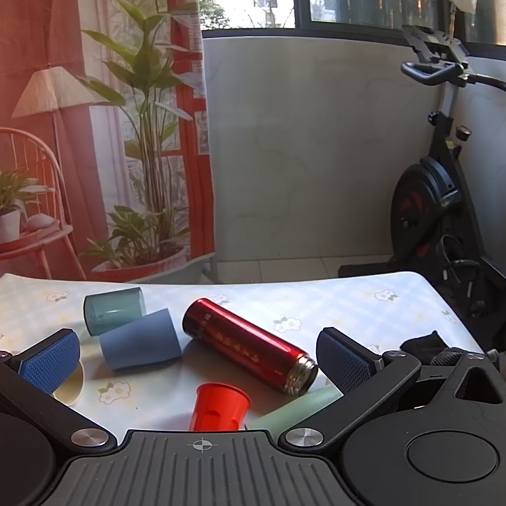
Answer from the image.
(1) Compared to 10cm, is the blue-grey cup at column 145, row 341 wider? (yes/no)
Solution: no
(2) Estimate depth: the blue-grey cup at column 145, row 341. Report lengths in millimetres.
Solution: It's 469mm away.
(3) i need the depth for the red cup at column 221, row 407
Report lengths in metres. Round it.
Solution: That's 0.37m.
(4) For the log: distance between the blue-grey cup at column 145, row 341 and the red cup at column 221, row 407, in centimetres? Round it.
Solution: Around 15cm, point to point.
